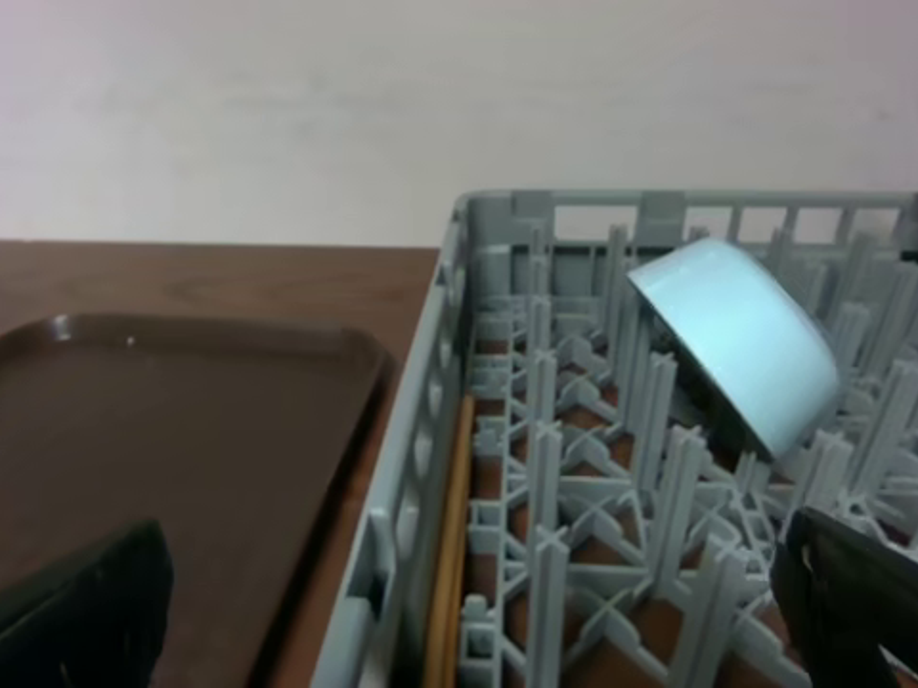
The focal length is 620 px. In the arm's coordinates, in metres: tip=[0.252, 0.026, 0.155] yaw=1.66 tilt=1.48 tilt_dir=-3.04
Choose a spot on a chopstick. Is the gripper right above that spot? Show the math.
Chopstick: at (450, 555)
Spot straight below the gripper: below the picture
Gap right in the picture ≈ -0.014 m
Gap up in the picture ≈ 0.129 m
Picture right, in the arm's axes = (cos(yaw), sin(yaw)) = (cos(1.66), sin(1.66)) = (-0.089, 0.996)
Picture up, in the arm's axes = (-sin(yaw), cos(yaw)) = (-0.996, -0.089)
Move = gap right · picture right + gap up · picture up = -0.014 · (-0.089, 0.996) + 0.129 · (-0.996, -0.089) = (-0.127, -0.025) m
Target = tip + move = (0.252, 0.026) + (-0.127, -0.025) = (0.125, 0.001) m
Length of the move = √((-0.127)² + (-0.025)²) = 0.129 m
Lined up (within 0.02 m)? 0.129 ≥ 0.02, so no
